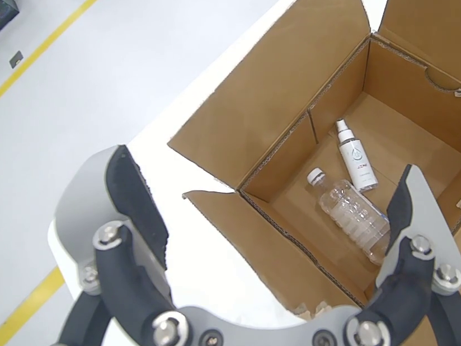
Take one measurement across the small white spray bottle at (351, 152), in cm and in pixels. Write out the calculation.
Actual size ≈ 13.6 cm
Edge pixels: (338, 120), (368, 190)
Size in the image = sqrt((368 - 338)^2 + (190 - 120)^2) = 76 px
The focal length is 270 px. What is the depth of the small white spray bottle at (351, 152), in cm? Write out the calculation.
Distance from the camera = focal length * actual size / size in the image = 270 * 13.6 / 76 = 48.3 cm
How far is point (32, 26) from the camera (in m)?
1.907
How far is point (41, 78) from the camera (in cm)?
170.6
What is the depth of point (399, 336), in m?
0.063
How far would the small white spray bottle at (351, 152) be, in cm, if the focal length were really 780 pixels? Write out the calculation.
Distance from the camera = focal length * actual size / size in the image = 780 * 13.6 / 76 = 139.6 cm
